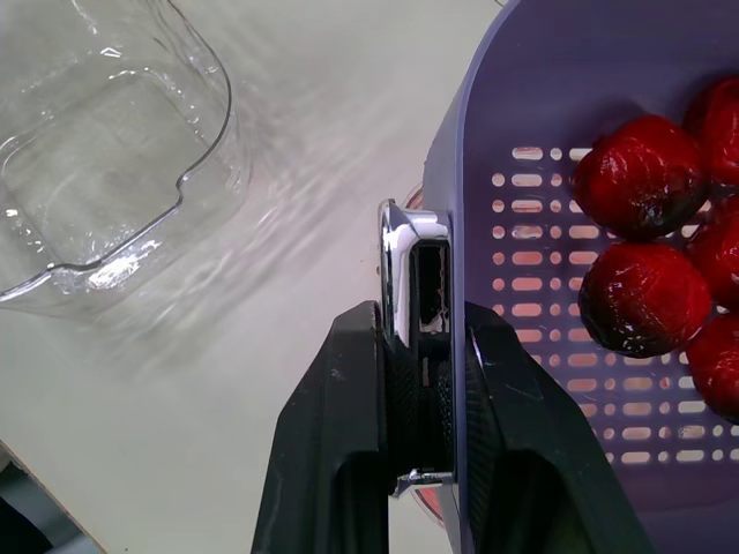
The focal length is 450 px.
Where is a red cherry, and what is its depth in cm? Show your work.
Location: (640, 184)
Opposite edges: (600, 223), (688, 135)
Size in pixels = √((688 - 600)² + (223 - 135)²) = 124 px
Real size ≈ 3.1 cm
Distance from the camera = focal length × real size / size in pixels = 450 × 3.1 / 124 = 11.2 cm
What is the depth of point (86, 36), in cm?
27.7
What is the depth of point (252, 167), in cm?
26.6
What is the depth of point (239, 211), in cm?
26.0
